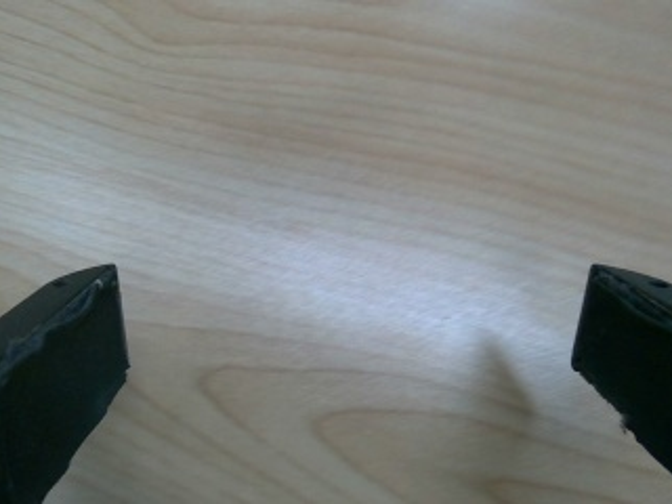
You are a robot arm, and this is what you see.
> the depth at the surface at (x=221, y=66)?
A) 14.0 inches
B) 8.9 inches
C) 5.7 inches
C) 5.7 inches
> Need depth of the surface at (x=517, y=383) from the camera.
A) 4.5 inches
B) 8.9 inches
A) 4.5 inches
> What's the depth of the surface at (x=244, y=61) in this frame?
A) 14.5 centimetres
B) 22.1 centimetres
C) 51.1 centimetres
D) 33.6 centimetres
A) 14.5 centimetres
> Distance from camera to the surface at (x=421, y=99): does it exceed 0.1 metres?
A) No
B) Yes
B) Yes
